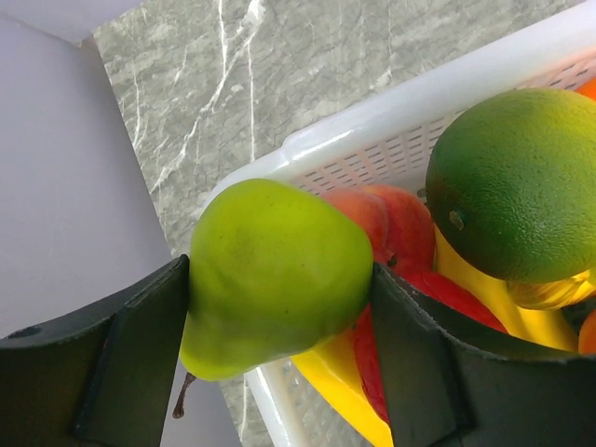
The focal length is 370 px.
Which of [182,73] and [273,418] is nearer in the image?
[273,418]

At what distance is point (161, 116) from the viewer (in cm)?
28.8

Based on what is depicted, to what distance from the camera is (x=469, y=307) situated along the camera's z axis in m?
0.148

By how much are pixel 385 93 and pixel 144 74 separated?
0.217 metres

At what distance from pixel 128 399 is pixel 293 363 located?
118mm

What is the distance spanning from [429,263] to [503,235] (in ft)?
0.225

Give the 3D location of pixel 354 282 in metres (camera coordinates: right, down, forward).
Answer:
(0.020, 0.020, 0.129)

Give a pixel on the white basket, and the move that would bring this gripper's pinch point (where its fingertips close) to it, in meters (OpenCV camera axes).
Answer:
(418, 98), offset (0.055, -0.069, -0.003)

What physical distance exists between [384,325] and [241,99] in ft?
0.677

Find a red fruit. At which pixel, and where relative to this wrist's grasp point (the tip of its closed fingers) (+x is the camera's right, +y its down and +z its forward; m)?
(391, 223), offset (0.055, -0.019, 0.040)

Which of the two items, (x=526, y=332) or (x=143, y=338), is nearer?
(x=143, y=338)

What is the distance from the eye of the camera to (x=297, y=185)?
0.182 m

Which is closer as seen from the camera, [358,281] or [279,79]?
[358,281]

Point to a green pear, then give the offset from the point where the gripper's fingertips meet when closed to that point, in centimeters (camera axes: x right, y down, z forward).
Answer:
(269, 270), offset (-0.3, -0.3, -2.8)

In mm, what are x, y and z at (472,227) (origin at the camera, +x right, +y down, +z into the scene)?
(66, 1, 136)

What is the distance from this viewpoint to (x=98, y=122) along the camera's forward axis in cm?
30.4

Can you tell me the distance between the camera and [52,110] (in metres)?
0.266

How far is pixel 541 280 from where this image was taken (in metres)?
0.137

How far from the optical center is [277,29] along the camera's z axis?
0.838 feet

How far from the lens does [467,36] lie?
228 millimetres

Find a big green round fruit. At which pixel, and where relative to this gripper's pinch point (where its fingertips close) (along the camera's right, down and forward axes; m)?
(522, 185), offset (0.079, -0.031, -0.032)
